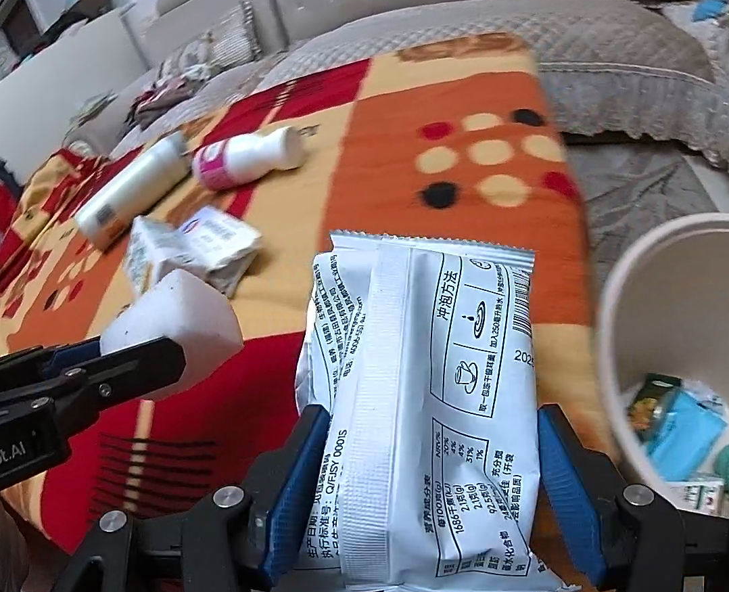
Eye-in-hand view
In this photo, of the point at (x=602, y=498) and the point at (x=182, y=63), the more distant one is the point at (x=182, y=63).
Measured from the camera, the point at (x=216, y=19) is 158.6 centimetres away.
Of the point at (x=370, y=219) and the point at (x=335, y=26), the camera is closer to the point at (x=370, y=219).
Along the camera's viewing axis, the point at (x=709, y=312) is 30.4 centimetres out.
From where the picture was taken, the point at (x=563, y=478) is about 7.9 centimetres away.
The 3D distance between the point at (x=709, y=312) and the point at (x=335, y=26) comes to 169.5 centimetres.
